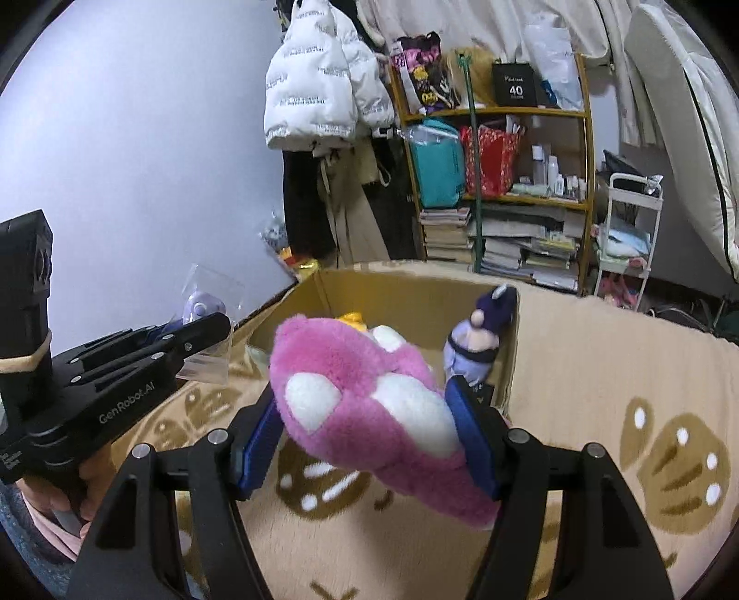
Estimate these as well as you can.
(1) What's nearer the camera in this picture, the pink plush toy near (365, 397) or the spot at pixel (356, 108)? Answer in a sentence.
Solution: Of the two, the pink plush toy near (365, 397) and the spot at pixel (356, 108), the one nearest the camera is the pink plush toy near (365, 397).
